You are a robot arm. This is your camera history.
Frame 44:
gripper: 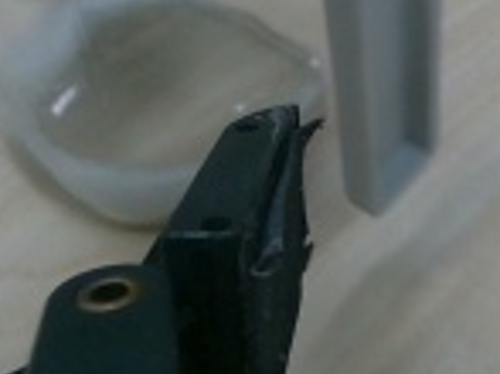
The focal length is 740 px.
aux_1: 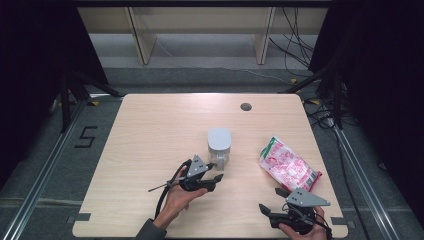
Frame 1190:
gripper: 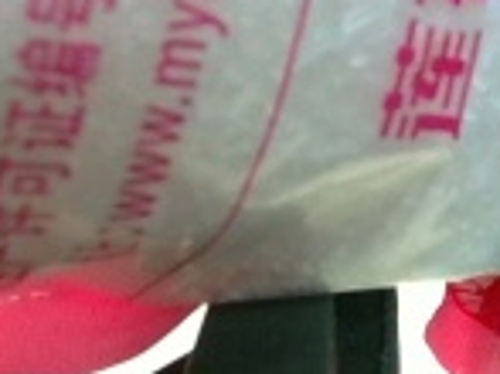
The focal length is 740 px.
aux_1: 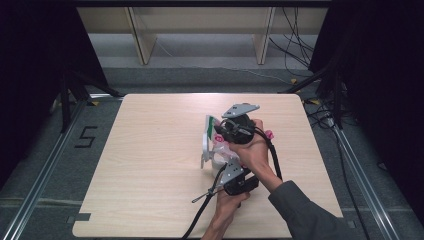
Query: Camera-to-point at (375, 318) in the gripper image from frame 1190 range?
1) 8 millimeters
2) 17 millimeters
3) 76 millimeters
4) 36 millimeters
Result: 3
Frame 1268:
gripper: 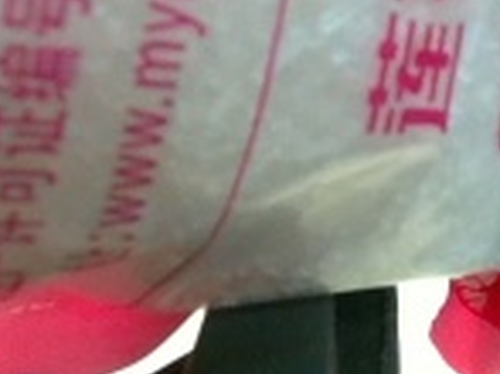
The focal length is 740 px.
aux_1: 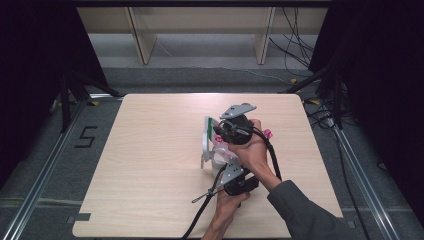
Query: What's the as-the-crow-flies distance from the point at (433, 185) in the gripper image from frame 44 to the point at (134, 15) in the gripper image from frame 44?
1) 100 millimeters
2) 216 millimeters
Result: 1
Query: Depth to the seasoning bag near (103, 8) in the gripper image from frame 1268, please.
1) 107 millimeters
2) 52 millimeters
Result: 2
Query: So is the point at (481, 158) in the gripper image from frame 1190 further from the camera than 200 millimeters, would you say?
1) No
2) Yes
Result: 1
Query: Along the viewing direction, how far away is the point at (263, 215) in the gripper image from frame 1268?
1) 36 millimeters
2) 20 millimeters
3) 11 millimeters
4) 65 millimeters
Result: 4
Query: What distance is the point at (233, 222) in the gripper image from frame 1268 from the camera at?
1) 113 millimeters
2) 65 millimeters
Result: 2
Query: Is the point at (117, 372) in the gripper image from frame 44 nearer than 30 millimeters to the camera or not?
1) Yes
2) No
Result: 2
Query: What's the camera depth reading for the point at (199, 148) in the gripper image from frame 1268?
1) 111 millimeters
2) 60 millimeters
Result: 2
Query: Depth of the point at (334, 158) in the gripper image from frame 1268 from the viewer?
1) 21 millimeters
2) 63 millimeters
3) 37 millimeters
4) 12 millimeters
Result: 2
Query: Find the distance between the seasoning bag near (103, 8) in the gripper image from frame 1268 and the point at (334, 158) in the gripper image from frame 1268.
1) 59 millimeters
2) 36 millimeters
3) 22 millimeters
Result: 3
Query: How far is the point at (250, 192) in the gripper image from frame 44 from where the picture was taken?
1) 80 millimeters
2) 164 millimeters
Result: 1
